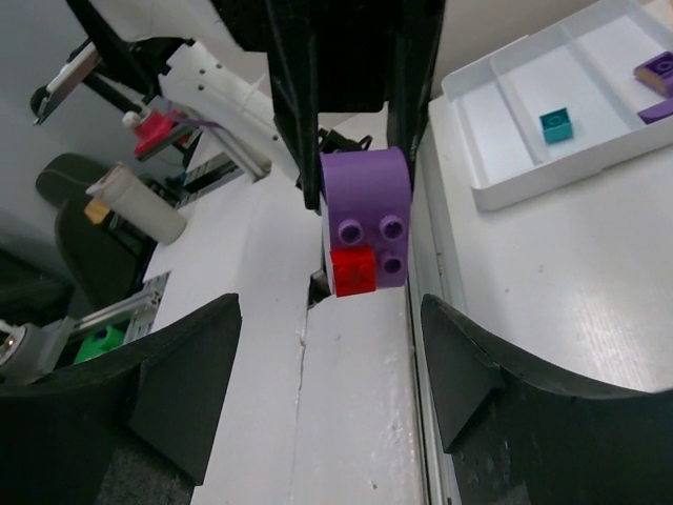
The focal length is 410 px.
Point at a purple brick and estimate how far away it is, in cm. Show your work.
Position in the image: (368, 188)
Endpoints: (329, 223), (410, 215)
Span in the image = √((410 - 329)² + (223 - 215)²) = 81 px
Real span ≈ 3.1 cm
Depth = focal length · real span / span in the image = 410 · 3.1 / 81 = 15.7 cm
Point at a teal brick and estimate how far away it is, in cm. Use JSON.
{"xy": [557, 125], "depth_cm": 48.6}
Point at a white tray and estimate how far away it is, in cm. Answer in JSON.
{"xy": [575, 65], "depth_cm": 56.0}
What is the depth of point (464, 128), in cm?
61.0
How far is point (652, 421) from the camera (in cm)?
4.0
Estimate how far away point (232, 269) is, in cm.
73.2
